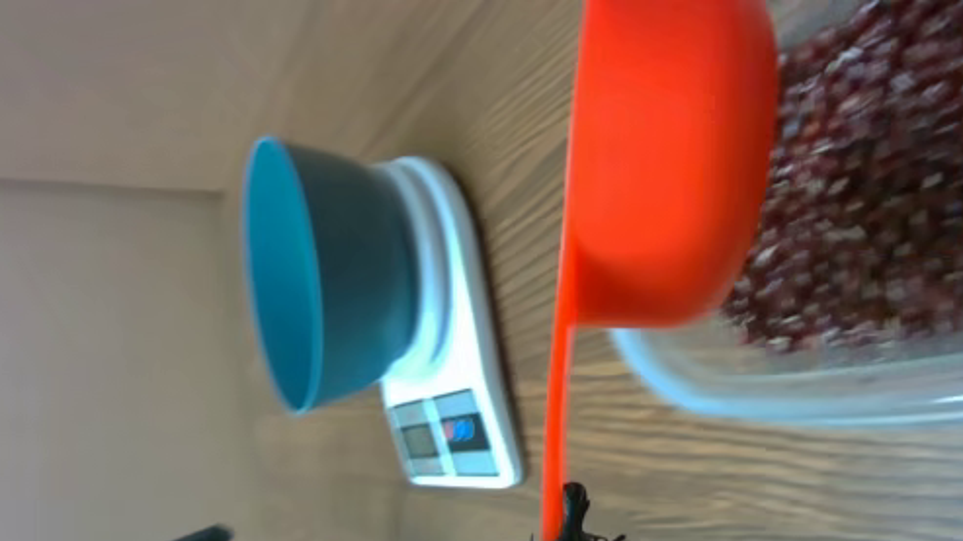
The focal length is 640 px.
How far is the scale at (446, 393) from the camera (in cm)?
40.2
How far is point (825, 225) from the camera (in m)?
0.175
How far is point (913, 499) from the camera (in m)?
0.196
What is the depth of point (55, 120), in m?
0.732
